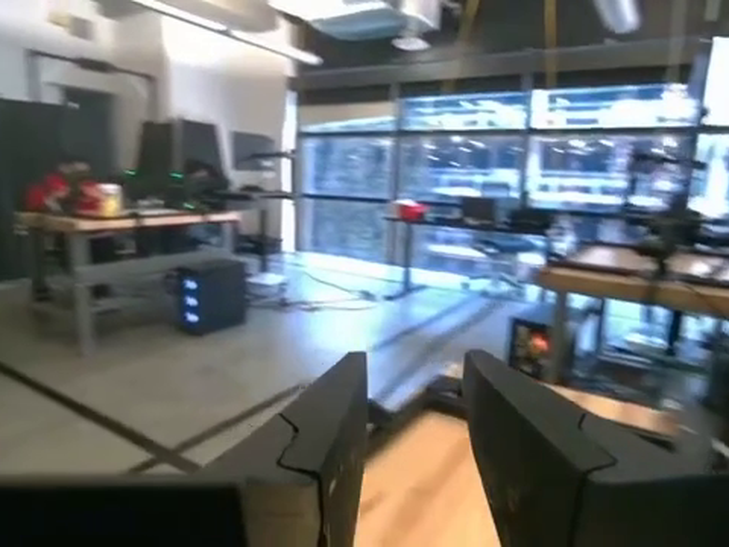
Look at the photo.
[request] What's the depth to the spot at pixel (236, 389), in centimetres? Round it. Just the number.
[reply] 269
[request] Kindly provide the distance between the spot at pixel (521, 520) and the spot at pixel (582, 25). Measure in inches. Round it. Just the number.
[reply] 183
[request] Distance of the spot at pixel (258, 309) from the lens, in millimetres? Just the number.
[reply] 4172
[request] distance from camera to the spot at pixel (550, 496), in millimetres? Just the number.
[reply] 66
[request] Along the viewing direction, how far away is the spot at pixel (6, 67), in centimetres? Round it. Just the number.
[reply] 390
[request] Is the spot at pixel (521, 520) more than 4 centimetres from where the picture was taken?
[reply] Yes.
